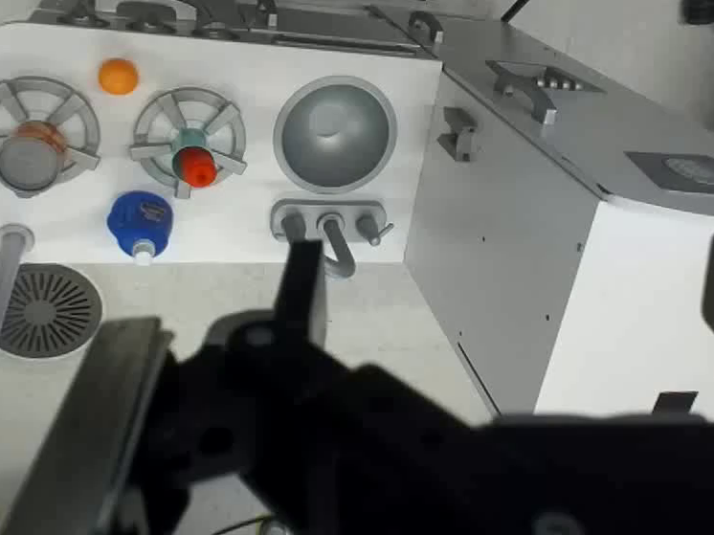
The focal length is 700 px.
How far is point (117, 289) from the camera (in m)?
1.443
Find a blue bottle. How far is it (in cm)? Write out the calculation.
Location: (140, 217)
Opposite edges: (117, 199), (165, 247)
Apparent size = √((165 − 117)² + (247 − 199)²) = 68 px
Physical size ≈ 8.8 cm
Distance = focal length × physical size / apparent size = 700 × 8.8 / 68 = 90.6 cm
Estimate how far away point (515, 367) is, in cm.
69.3
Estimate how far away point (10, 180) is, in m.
0.780
